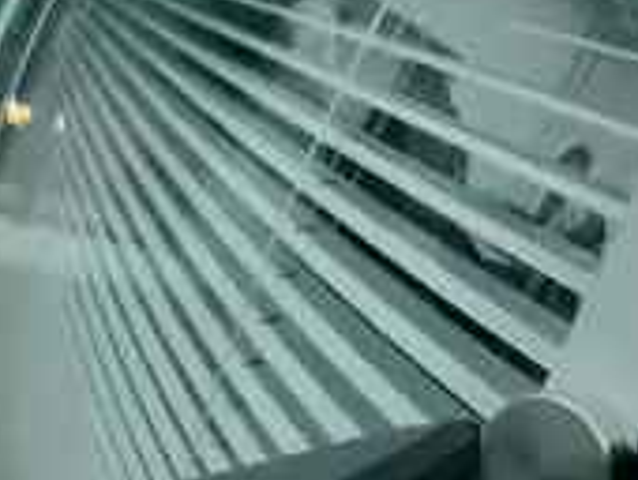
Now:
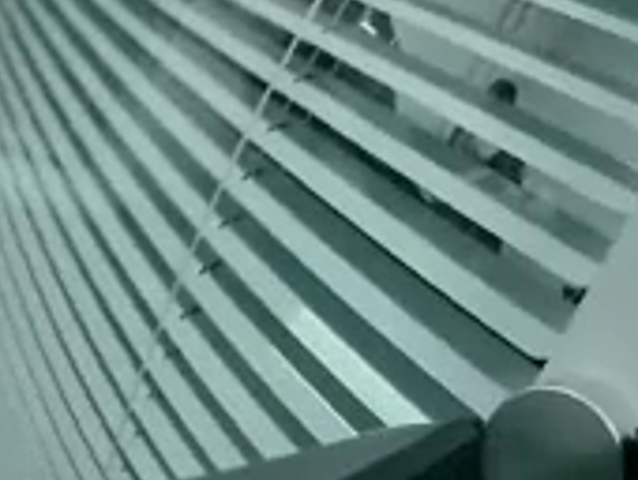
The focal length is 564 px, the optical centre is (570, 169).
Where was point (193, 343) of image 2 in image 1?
[259, 398]
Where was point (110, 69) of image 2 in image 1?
[185, 145]
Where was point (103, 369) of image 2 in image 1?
[176, 411]
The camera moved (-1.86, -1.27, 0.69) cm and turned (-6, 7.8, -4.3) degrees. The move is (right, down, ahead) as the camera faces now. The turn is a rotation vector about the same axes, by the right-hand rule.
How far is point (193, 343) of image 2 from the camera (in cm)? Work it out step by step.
In image 1: (259, 398)
Lens distortion: too large to triangulate
Depth by eye ≈ 20.6 cm
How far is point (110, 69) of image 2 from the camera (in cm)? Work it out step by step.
In image 1: (185, 145)
Lens distortion: too large to triangulate
Depth by eye ≈ 28.4 cm
